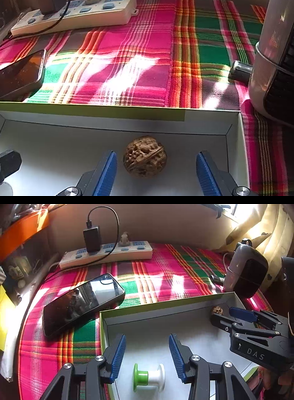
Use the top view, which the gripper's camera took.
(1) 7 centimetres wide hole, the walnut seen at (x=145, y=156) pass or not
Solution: Yes
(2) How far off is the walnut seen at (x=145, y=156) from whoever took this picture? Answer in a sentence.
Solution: The walnut seen at (x=145, y=156) is at a depth of 11.7 centimetres.
